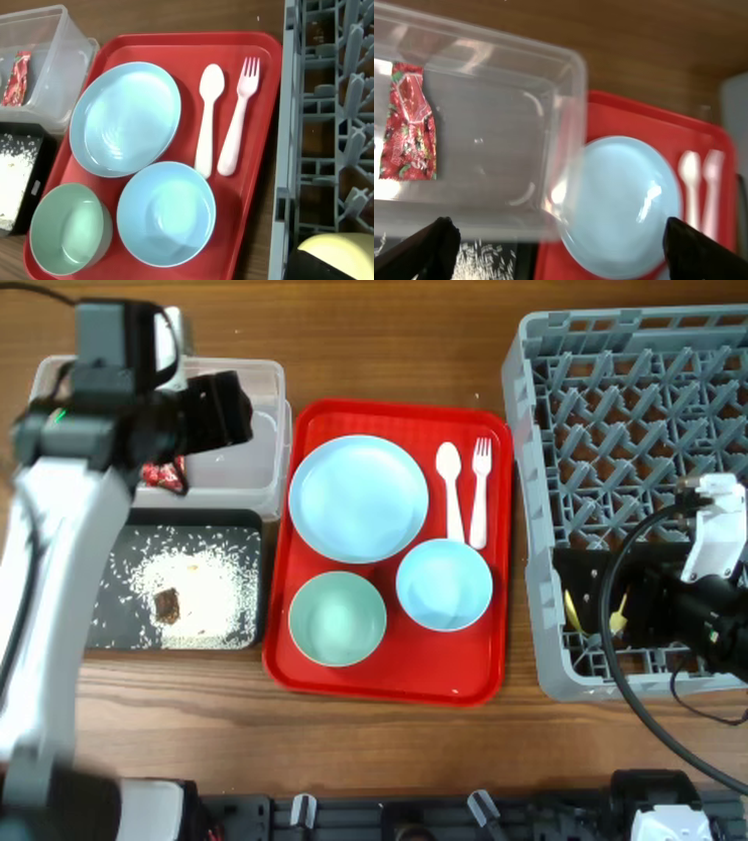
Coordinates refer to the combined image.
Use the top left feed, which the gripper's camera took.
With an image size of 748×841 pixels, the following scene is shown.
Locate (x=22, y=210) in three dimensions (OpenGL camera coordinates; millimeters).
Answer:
(-243, -104, -451)

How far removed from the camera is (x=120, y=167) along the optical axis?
457 millimetres

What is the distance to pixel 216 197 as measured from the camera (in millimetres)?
403

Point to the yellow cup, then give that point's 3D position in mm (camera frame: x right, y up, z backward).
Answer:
(363,266), at (117, -86, -241)

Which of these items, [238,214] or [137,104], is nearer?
[238,214]

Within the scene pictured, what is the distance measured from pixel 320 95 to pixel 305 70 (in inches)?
1.95

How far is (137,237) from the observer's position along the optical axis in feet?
1.28

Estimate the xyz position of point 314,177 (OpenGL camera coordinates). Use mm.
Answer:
(130, -39, -362)

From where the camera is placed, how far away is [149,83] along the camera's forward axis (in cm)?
49.3

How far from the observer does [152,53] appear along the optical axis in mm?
520

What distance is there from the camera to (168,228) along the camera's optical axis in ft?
1.33

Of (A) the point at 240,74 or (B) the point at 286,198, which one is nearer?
(B) the point at 286,198

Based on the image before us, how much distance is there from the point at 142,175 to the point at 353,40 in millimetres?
257

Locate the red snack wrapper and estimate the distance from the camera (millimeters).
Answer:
[18,79], 592 millimeters

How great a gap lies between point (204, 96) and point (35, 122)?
0.27 meters

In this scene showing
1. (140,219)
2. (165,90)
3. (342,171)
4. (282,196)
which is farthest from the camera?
(165,90)

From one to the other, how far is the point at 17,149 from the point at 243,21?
1.403 feet

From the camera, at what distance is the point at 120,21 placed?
577 mm

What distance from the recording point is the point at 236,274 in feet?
1.21
